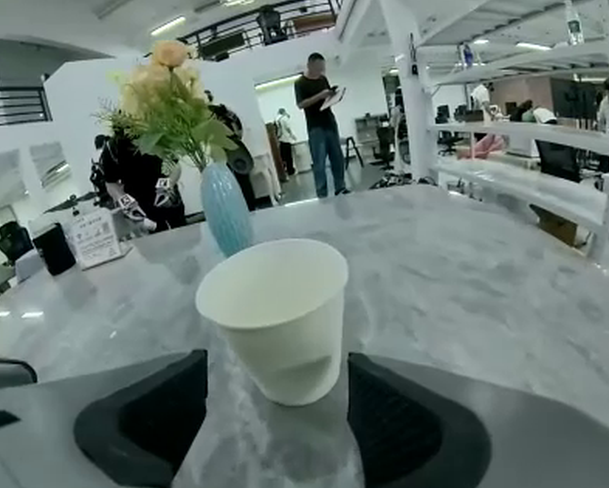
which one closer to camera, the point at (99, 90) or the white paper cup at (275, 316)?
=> white paper cup at (275, 316)
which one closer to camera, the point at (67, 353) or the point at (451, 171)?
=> point at (67, 353)
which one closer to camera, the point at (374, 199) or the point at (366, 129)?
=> point at (374, 199)
